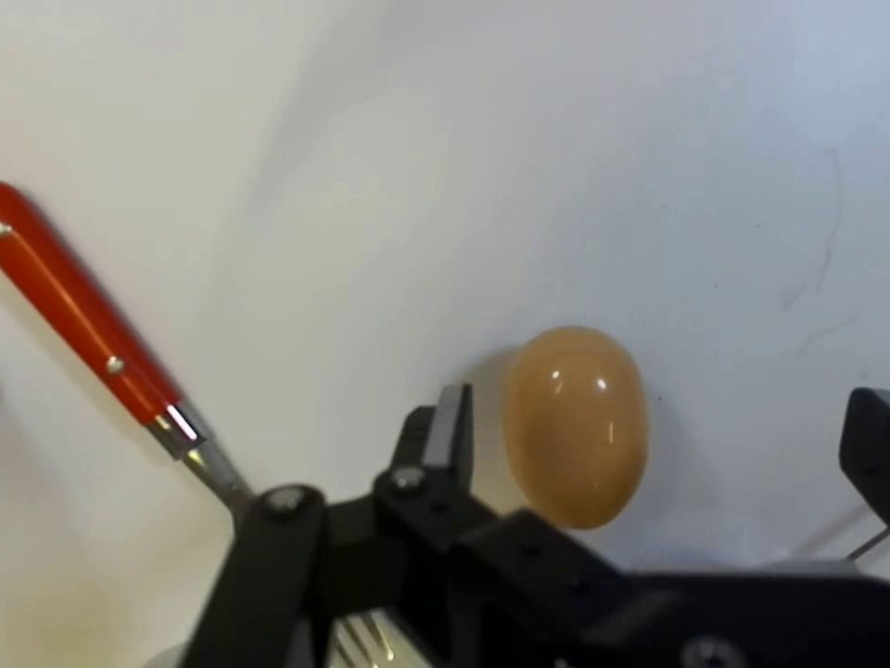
(1) Determine whether the egg seen at (x=574, y=427) is wider than 3 inches. Reply YES or NO.
Solution: NO
(2) Give me the longest visible dimension of the egg seen at (x=574, y=427). Roughly is fine. Tell me briefly.
Solution: Maybe 2 inches.
